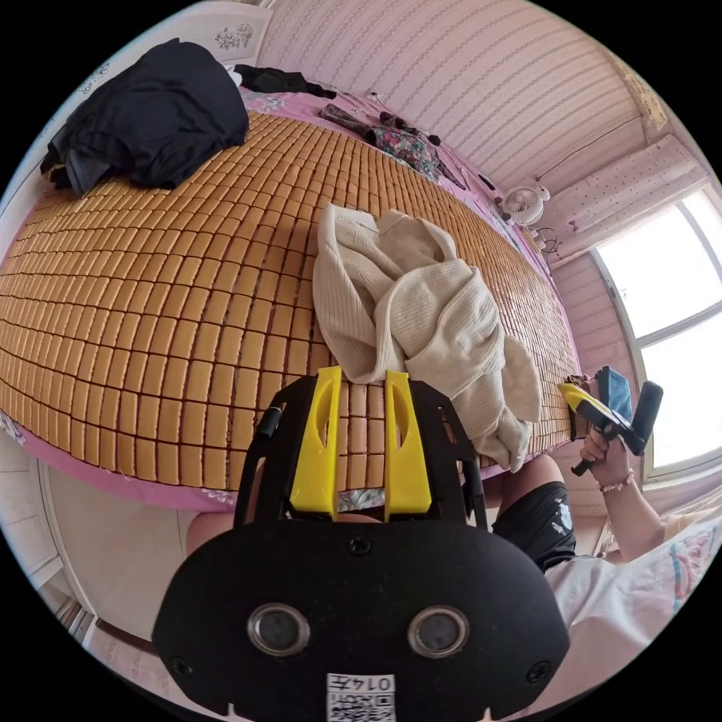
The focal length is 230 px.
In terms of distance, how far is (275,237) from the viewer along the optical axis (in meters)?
0.266

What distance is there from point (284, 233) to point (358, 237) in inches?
4.12

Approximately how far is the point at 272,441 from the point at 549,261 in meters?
2.225

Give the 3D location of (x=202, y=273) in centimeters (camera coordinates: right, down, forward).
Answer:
(-18.1, -10.1, 20.9)

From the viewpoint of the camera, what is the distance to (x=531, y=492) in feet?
1.272

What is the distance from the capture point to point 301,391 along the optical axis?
0.329 ft

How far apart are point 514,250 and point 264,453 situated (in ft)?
3.801

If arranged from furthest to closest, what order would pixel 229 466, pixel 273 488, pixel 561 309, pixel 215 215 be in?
pixel 561 309
pixel 215 215
pixel 229 466
pixel 273 488

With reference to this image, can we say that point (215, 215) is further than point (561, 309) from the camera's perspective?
No

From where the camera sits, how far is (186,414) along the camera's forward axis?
6.74 inches

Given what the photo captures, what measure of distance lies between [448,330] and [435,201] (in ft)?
1.748

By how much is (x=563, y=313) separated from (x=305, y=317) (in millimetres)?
1495

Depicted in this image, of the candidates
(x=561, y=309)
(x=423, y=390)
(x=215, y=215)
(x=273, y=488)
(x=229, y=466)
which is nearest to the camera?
(x=273, y=488)

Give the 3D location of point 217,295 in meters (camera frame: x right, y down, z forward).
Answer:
(-0.157, -0.072, 0.213)

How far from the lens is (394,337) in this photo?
270mm

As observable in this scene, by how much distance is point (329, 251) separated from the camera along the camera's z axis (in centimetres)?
24.3

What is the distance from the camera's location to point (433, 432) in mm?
82

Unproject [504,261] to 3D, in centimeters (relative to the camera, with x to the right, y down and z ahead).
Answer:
(51.1, -36.1, 66.4)

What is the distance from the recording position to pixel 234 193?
0.257m

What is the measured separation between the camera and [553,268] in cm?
140.1

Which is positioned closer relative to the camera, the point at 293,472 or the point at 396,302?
the point at 293,472

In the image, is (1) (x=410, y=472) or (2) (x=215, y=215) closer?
(1) (x=410, y=472)

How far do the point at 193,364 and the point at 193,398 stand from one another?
0.034 metres
